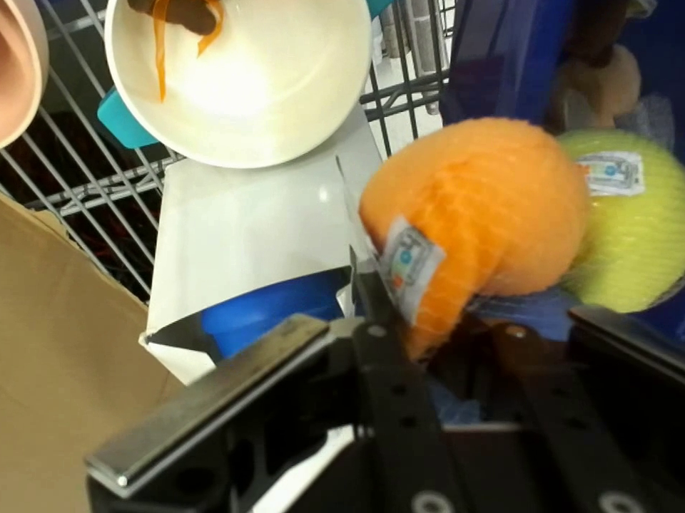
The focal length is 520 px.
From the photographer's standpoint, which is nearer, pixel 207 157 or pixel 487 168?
pixel 487 168

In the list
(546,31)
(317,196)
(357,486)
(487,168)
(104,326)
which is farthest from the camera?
(104,326)

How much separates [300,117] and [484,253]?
0.650 feet

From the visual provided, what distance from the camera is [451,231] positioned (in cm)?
13.2

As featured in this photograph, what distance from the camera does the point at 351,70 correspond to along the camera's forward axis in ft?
0.916

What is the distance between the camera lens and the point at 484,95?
10.28 inches

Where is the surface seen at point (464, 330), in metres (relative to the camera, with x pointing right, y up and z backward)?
(0.032, -0.020, -0.142)

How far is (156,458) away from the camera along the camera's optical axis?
0.081 meters

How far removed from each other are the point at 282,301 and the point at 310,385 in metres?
0.142

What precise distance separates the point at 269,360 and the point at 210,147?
20.6cm

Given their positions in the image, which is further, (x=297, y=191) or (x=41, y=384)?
(x=41, y=384)

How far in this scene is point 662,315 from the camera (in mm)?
325

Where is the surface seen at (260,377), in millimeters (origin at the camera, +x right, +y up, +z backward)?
(-17, -25, -105)

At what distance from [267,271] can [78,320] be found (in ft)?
0.663

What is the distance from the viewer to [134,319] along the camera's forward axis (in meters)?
0.436

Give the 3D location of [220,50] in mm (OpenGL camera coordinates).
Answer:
(-70, 119, -297)

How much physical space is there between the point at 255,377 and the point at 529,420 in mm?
52

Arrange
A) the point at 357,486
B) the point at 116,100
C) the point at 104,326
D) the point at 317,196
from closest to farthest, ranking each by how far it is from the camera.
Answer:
1. the point at 357,486
2. the point at 116,100
3. the point at 317,196
4. the point at 104,326

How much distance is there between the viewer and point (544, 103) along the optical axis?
0.222m

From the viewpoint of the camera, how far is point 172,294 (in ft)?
0.890

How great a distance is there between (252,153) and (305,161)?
3.2 centimetres

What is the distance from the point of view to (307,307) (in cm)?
25.8

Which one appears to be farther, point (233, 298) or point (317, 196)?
point (317, 196)
